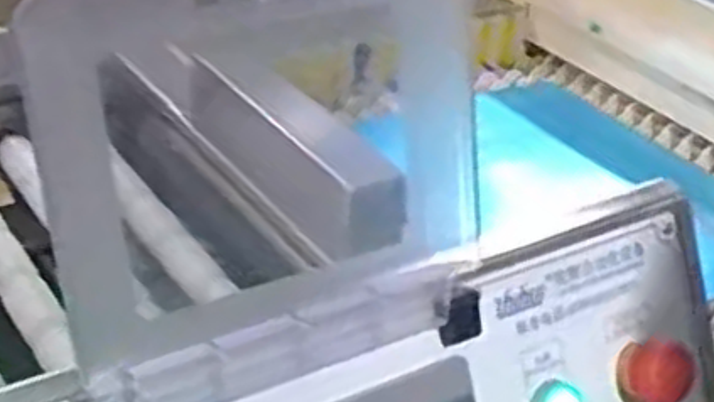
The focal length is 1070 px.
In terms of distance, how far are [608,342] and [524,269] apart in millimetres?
78

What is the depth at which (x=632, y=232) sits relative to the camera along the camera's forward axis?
65.7 cm

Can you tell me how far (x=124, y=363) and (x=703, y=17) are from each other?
3.790 ft

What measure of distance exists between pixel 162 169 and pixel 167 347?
35.18 inches

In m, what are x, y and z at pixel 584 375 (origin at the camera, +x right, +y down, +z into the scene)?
(0.137, 0.105, 0.637)

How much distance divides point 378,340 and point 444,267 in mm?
52

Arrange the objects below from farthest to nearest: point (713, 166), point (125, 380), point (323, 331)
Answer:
point (713, 166), point (323, 331), point (125, 380)

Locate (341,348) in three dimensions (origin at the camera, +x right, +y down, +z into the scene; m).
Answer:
(-0.008, 0.075, 0.537)

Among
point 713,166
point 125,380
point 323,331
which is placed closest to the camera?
point 125,380

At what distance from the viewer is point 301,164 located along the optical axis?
139.4 cm

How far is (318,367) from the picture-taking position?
1.748ft

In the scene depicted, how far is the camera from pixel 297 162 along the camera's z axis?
139.0 centimetres

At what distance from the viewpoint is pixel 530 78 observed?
1599 millimetres

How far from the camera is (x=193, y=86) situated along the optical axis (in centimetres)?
124.5

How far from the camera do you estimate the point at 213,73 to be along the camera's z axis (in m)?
1.224

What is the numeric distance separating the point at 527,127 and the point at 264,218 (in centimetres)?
38.1

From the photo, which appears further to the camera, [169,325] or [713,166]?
[713,166]

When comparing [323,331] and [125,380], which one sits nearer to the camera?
[125,380]

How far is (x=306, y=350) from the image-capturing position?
1.726 ft

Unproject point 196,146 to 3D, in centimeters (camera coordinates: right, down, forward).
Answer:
(-19.9, -6.7, 134.2)

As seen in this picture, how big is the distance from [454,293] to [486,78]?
1.021 meters

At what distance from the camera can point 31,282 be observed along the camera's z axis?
1.072 metres
